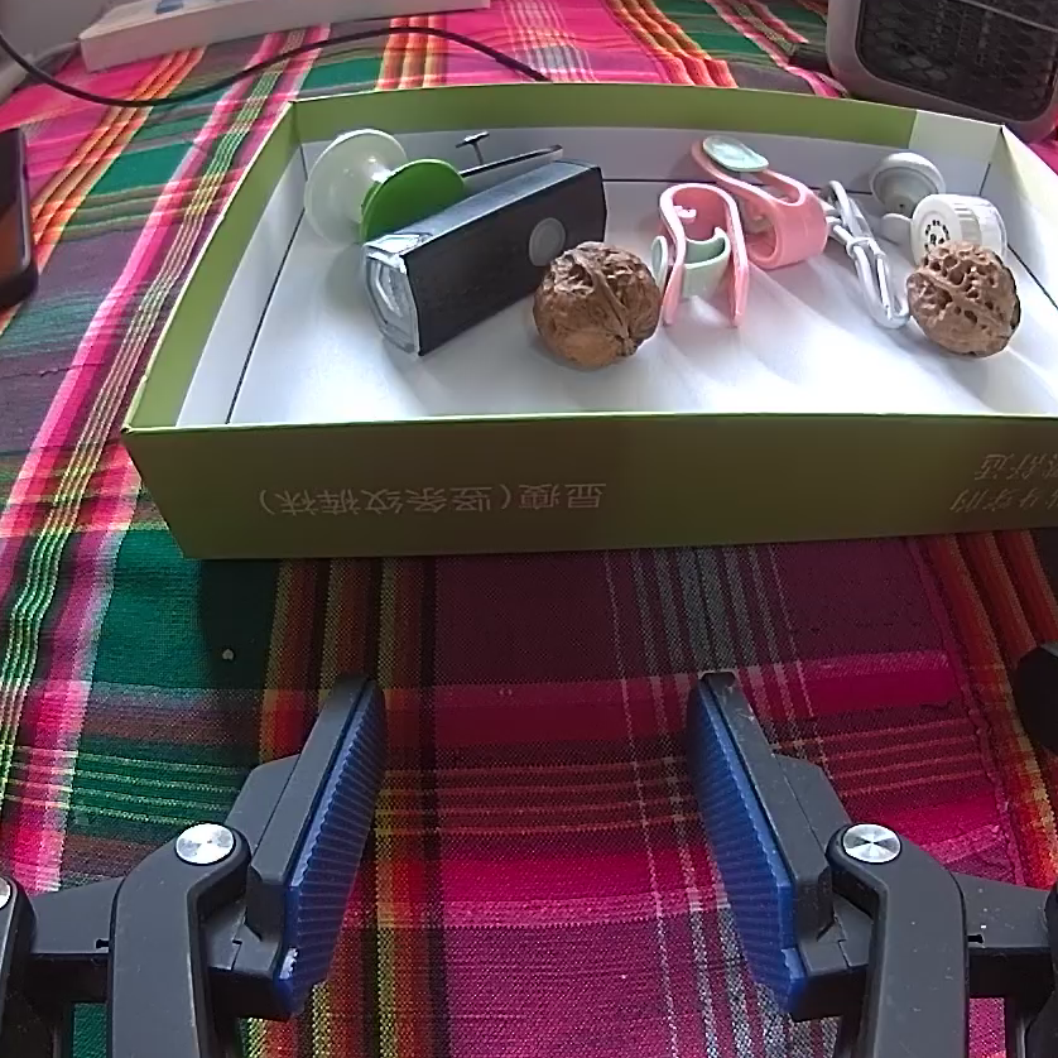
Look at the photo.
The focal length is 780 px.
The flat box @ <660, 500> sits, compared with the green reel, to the right in the photo.
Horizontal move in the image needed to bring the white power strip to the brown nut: right.
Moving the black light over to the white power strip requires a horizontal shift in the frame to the left.
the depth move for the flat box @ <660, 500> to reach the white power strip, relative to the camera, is farther
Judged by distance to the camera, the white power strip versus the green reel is farther.
